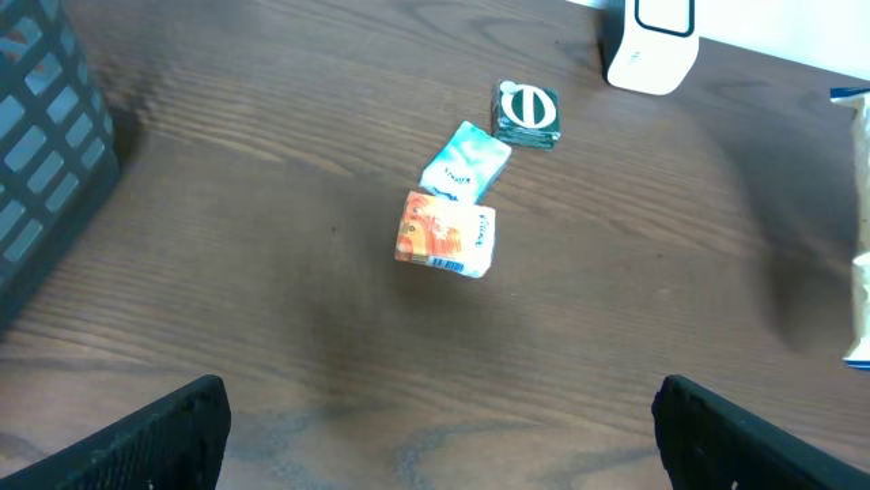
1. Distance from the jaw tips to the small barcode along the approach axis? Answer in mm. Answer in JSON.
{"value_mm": 234}
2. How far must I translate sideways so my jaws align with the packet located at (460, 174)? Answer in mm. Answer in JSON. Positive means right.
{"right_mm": 18}
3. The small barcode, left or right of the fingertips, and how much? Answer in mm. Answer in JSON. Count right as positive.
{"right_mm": 13}
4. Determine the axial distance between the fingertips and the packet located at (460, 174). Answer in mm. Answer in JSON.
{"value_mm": 290}
